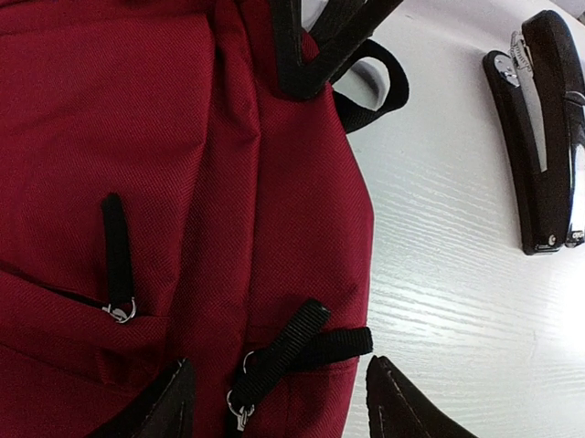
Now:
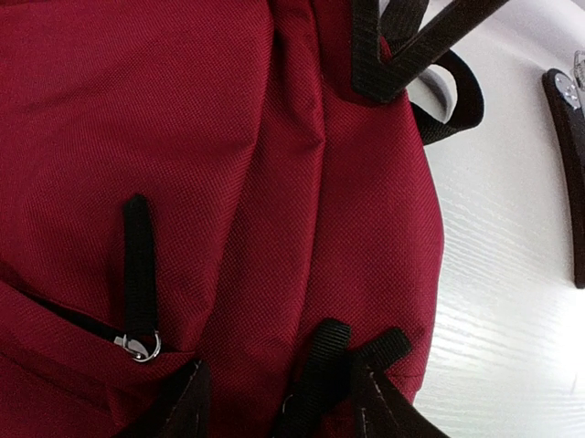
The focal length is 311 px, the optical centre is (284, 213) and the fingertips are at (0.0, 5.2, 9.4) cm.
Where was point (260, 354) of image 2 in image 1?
[218, 316]
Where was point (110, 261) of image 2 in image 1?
[95, 250]
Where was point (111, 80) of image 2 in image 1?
[84, 101]
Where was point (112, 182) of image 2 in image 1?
[92, 185]
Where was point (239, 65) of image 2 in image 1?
[187, 79]
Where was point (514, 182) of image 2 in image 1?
[450, 160]
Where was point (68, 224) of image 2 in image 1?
[58, 225]
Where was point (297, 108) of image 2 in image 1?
[236, 110]
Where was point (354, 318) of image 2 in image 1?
[293, 279]
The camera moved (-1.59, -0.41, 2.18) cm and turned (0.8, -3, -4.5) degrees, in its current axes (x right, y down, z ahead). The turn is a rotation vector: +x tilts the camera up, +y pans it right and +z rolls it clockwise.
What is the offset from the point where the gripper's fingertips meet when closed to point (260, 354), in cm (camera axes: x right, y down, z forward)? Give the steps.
In image 1: (218, 316)
Lens distortion: too large to triangulate
Depth ≈ 9.1 cm
Right of the camera ≈ -0.8 cm
Down from the camera ≈ 4.5 cm
From the fingertips = (right, down, depth) - fingertips = (-0.8, 4.5, 9.1) - (0.0, 5.2, 9.4) = (-0.8, -0.7, -0.3) cm
Would closing now pinch that exact spot? yes
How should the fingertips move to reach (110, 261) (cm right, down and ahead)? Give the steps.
In image 1: (95, 250)
Lens distortion: too large to triangulate
Depth ≈ 9.2 cm
Right of the camera ≈ -5.8 cm
Down from the camera ≈ 1.6 cm
From the fingertips = (right, down, depth) - fingertips = (-5.8, 1.6, 9.2) - (0.0, 5.2, 9.4) = (-5.8, -3.6, -0.2) cm
Would closing now pinch that exact spot? no
